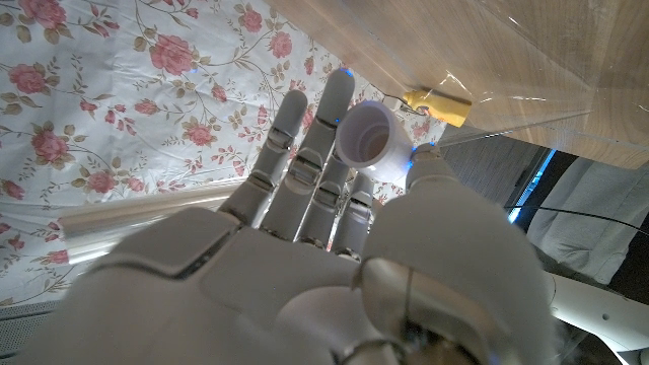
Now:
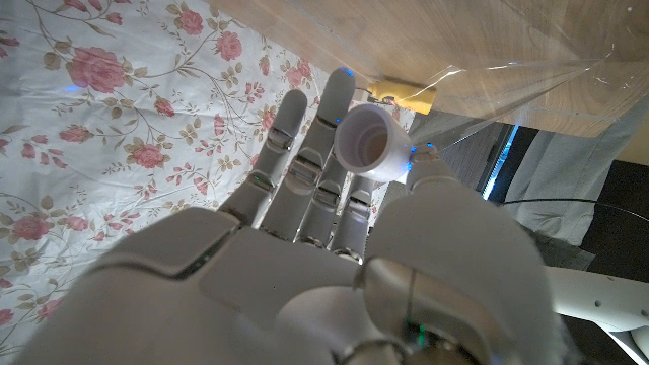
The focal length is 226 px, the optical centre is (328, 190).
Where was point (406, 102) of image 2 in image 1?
[439, 113]
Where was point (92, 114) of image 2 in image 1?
[162, 91]
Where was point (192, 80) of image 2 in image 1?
[245, 72]
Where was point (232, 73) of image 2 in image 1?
[280, 69]
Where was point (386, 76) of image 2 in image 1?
[423, 86]
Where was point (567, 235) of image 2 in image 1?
[595, 271]
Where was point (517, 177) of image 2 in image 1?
[545, 204]
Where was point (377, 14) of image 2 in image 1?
[426, 28]
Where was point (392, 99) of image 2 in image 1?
[427, 109]
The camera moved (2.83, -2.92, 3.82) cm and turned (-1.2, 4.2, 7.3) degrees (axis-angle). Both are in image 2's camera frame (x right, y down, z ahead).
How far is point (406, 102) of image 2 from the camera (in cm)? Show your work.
Same point in image 1: (439, 113)
Lens distortion: small, but non-square pixels can throw off triangulation
Depth ≈ 63.1 cm
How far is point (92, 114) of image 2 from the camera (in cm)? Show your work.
Same point in image 1: (162, 91)
Lens distortion: small, but non-square pixels can throw off triangulation
Depth ≈ 47.5 cm
